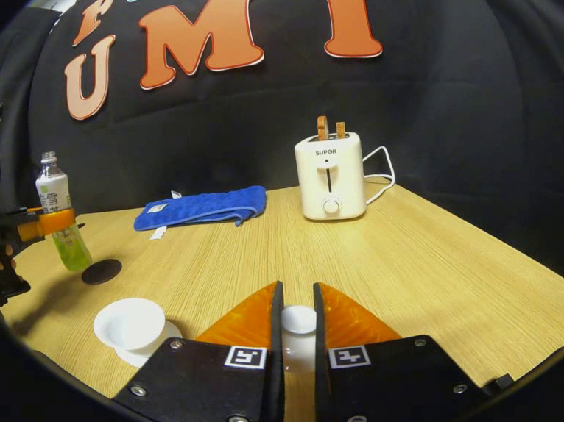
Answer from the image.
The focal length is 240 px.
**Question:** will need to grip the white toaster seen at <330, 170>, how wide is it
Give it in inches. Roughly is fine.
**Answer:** Roughly 5 in.

